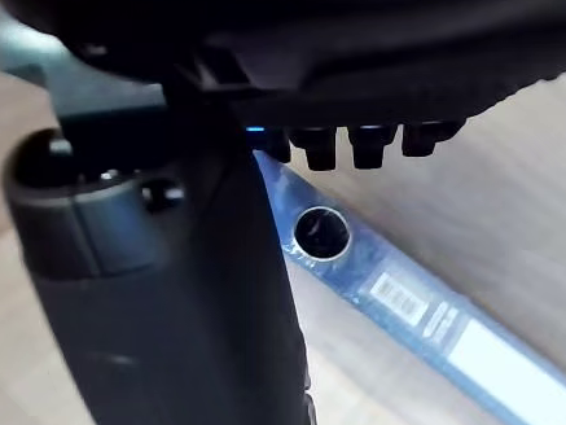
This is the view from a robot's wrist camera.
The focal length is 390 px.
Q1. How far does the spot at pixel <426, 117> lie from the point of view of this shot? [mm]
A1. 69 millimeters.

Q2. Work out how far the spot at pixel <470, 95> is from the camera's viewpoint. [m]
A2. 0.060 meters.

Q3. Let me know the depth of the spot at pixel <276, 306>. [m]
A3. 0.070 meters.

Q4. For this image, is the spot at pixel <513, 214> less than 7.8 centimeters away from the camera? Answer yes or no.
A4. No.

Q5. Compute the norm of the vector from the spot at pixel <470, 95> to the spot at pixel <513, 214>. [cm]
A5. 16.0 centimeters.

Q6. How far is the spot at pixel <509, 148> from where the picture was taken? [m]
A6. 0.173 meters.

